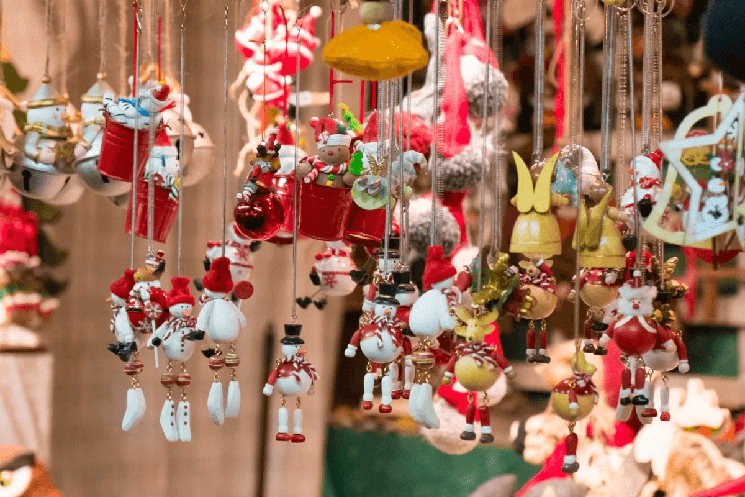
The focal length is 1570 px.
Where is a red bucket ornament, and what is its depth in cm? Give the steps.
Position in the image: (160, 192)
Edge pixels: (146, 238), (167, 135)
Span in pixels = sqrt((167 - 146)^2 + (238 - 135)^2) = 105 px
Physical span: about 5.9 cm
Distance = focal length * physical span / span in pixels = 1570 * 5.9 / 105 = 88.2 cm
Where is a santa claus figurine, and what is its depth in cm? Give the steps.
Position in the image: (636, 339)
Edge pixels: (624, 419), (637, 270)
Span in pixels = sqrt((637 - 624)^2 + (419 - 270)^2) = 150 px
Physical span: about 7.3 cm
Distance = focal length * physical span / span in pixels = 1570 * 7.3 / 150 = 76.4 cm
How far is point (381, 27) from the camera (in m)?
0.734
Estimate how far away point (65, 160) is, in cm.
95.9
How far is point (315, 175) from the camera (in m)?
0.833
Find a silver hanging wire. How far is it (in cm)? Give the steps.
Position in the image: (294, 194)
Edge pixels: (292, 321), (298, 12)
Span in pixels = sqrt((298 - 292)^2 + (321 - 12)^2) = 309 px
Physical span: about 16.4 cm
Distance = focal length * physical span / span in pixels = 1570 * 16.4 / 309 = 83.3 cm
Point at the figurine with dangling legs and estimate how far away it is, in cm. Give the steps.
Position in the image: (176, 352)
Edge pixels: (174, 440), (179, 276)
Span in pixels = sqrt((179 - 174)^2 + (440 - 276)^2) = 164 px
Physical span: about 8.6 cm
Distance = focal length * physical span / span in pixels = 1570 * 8.6 / 164 = 82.3 cm
